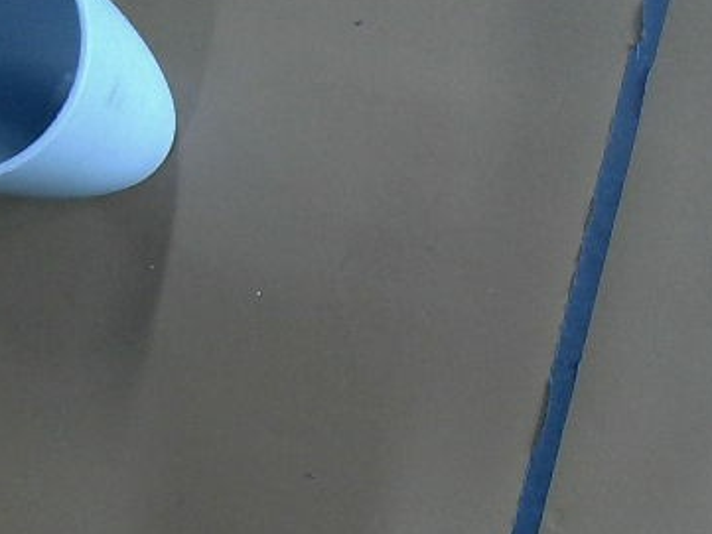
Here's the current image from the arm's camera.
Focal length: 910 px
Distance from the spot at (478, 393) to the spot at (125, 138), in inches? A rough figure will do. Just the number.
6

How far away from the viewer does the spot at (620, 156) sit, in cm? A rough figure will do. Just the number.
34

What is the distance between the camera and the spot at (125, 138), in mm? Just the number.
316

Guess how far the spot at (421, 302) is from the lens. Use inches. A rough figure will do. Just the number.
14

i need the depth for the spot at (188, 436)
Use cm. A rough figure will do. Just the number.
36

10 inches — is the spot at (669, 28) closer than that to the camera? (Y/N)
N.

